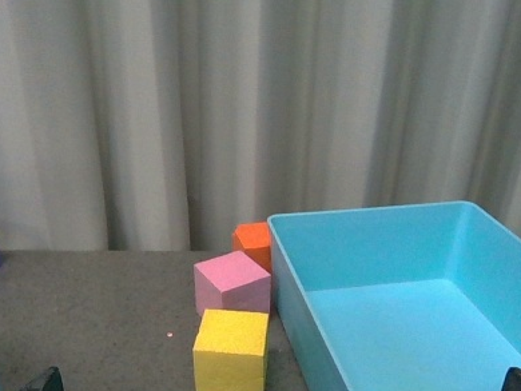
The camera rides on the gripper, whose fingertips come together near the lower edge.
How far does the TCP still need to travel forward to reach the level of the yellow cube? Use inches. Answer in JSON. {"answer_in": 10.4}
Determine the left-right offset of the yellow cube from the fingertips. Use inches. Answer in JSON. Positive means right. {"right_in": -0.2}
